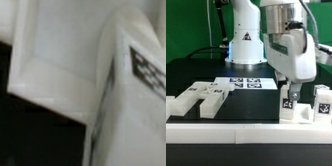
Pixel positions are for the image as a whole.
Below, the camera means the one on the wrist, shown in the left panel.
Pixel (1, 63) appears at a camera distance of 16.2 cm.
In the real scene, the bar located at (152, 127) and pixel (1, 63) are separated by 11.5 cm, point to point.
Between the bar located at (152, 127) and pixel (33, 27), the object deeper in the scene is pixel (33, 27).
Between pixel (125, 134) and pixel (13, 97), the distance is 11.1 cm.
